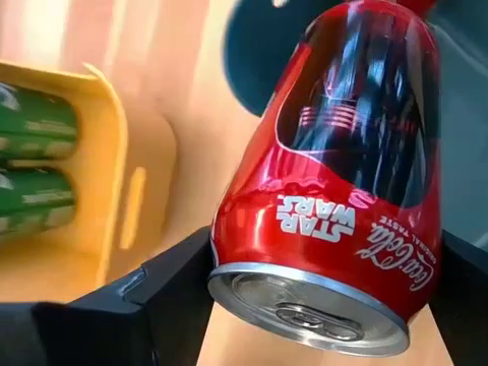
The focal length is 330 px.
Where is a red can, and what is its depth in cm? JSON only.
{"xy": [346, 173], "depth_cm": 7.5}
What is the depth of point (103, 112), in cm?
31.9
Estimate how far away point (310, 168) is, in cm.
7.7
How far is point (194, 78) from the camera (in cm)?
31.3
